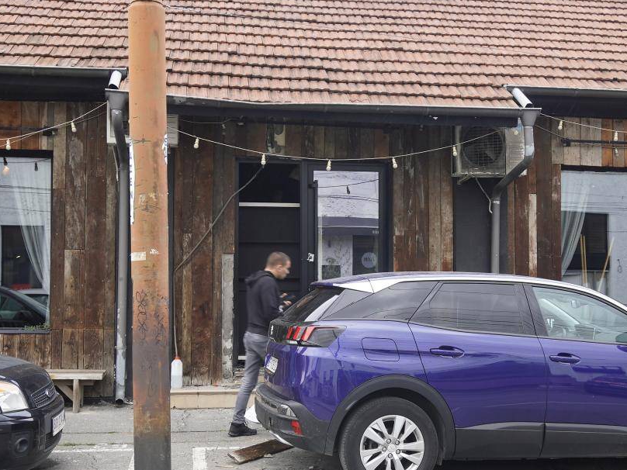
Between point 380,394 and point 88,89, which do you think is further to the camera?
point 88,89

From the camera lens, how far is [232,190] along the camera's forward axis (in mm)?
10088

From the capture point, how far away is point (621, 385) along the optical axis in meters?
6.28

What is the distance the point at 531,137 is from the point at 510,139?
0.61m

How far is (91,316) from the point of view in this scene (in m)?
9.92

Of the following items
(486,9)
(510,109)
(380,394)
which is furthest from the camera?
(486,9)

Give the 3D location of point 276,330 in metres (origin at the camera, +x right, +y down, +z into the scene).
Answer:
(-0.30, 0.78, 6.82)

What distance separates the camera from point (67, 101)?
10011 millimetres

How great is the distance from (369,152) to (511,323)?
4.26 m

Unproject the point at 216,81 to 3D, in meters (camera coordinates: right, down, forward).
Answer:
(-1.09, -1.72, 9.48)

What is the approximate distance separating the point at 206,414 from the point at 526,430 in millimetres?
4222

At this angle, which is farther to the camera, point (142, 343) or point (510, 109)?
point (510, 109)

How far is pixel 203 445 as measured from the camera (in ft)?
25.6

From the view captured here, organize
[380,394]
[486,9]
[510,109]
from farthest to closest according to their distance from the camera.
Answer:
[486,9]
[510,109]
[380,394]

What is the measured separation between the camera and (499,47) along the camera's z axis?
1092 centimetres

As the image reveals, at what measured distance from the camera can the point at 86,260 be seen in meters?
9.96

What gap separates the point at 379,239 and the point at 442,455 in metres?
4.49

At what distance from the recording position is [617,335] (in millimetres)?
6481

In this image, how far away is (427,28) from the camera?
448 inches

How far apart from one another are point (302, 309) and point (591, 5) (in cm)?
837

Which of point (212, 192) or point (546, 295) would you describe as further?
point (212, 192)

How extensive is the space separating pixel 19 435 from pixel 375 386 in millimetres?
2595

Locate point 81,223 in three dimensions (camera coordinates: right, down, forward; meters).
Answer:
(-2.72, -0.13, 9.99)
